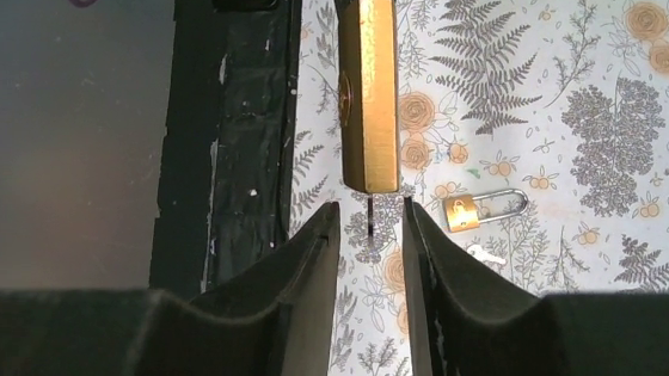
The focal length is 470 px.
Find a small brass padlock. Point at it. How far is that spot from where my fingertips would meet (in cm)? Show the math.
Where the fingertips would meet: at (371, 212), depth ≈ 14.9 cm
Small brass padlock: at (461, 209), depth ≈ 41.2 cm
Ahead = object depth − fingertip depth = 41.2 − 14.9 = 26.3 cm
Right of the fingertips ≈ 7.7 cm
Down from the fingertips ≈ 3.1 cm
Distance = √(ahead² + right² + down²) = √(26.3² + 7.7² + 3.1²) = 27.6 cm
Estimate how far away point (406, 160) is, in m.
0.44
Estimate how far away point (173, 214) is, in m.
0.45
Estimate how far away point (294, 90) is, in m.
0.47
